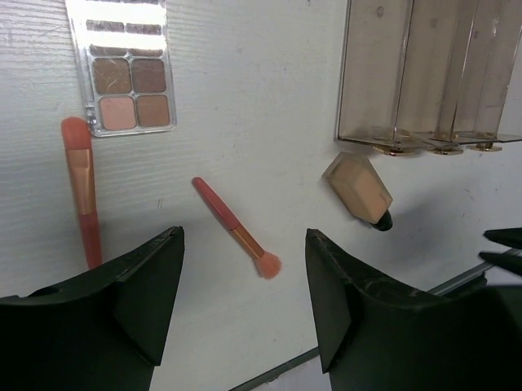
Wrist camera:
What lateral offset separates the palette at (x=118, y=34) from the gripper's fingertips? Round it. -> 3 inches left
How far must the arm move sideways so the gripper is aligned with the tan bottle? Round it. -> 4 inches right
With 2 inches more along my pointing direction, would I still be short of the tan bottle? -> yes
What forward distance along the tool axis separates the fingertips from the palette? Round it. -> 4 inches
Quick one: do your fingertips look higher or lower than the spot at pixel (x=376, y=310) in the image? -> higher
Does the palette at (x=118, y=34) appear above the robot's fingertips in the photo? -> yes
